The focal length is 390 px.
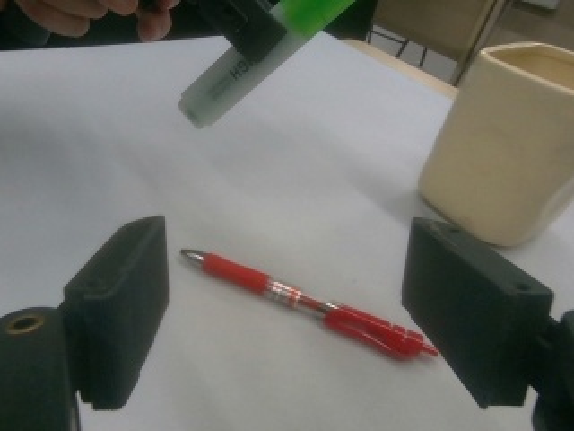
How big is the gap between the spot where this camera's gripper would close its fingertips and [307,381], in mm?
106

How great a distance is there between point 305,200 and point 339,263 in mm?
62

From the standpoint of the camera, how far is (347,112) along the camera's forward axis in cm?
41.1

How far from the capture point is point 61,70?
37.6 centimetres

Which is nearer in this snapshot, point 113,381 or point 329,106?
point 113,381

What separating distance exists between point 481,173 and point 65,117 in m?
0.324

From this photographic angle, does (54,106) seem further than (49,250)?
Yes

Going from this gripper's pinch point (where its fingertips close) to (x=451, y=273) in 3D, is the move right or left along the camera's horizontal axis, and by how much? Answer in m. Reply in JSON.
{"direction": "right", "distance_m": 0.036}

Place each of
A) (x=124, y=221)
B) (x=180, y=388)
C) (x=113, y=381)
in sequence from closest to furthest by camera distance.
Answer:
(x=113, y=381)
(x=180, y=388)
(x=124, y=221)

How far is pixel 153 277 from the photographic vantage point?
84mm

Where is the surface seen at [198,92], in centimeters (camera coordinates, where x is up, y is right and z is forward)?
(7.1, -5.1, 22.0)

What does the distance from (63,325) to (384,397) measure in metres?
0.168

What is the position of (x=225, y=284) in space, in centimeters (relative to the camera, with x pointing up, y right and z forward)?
(-4.0, -3.6, 22.1)

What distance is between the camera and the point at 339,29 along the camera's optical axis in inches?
49.75

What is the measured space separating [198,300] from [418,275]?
0.464 ft

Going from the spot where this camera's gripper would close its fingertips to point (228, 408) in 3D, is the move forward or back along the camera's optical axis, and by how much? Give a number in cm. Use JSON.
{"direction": "forward", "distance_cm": 5.8}

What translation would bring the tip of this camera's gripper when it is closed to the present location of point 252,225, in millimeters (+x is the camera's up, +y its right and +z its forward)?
(0, -22, 148)

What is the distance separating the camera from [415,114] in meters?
0.435

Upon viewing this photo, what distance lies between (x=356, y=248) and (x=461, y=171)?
9.0 centimetres

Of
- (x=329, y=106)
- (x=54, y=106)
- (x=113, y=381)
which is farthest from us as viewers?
(x=329, y=106)

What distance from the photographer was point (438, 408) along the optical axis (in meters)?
0.191

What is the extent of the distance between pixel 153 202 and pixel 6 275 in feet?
0.318

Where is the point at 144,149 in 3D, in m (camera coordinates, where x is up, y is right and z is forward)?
(0.052, -0.114, 0.302)

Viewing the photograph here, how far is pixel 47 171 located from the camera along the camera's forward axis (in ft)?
0.867

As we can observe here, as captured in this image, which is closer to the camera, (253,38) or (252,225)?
(253,38)

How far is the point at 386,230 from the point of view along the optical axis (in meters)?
0.281

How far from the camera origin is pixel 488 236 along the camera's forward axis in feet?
0.910
